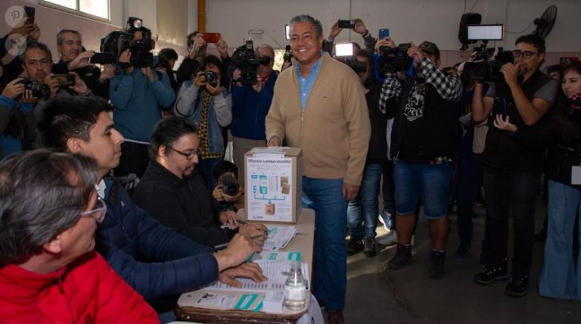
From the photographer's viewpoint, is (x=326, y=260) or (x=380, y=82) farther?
(x=380, y=82)

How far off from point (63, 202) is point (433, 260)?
2921 millimetres

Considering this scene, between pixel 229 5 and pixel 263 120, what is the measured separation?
6.66 metres

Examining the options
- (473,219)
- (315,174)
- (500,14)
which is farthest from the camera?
(500,14)

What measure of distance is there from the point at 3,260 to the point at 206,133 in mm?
2912

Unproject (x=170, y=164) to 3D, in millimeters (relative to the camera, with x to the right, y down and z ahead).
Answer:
(-543, 12, 2162)

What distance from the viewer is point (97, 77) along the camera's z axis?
3777mm

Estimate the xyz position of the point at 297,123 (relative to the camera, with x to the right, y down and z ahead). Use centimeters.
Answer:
(4, -22, 265)

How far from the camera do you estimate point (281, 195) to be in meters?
2.32

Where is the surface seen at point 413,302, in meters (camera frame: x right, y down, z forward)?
(0.79, 0.90, 3.07)

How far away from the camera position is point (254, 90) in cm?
383

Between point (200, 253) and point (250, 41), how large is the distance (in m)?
2.40

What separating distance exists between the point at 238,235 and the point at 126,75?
2.28 meters

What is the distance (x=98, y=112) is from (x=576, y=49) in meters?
10.4

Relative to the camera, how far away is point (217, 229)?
2227 mm

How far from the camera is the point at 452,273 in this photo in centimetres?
352

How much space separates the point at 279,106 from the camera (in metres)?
2.76

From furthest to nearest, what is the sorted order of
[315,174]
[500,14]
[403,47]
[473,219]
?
1. [500,14]
2. [473,219]
3. [403,47]
4. [315,174]

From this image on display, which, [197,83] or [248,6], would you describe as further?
[248,6]

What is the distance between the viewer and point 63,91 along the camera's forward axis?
10.9ft

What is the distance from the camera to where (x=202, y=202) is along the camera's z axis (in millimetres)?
2371

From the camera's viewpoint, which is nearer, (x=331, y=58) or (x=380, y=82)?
(x=331, y=58)

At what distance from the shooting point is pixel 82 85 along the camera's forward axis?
3.35 meters
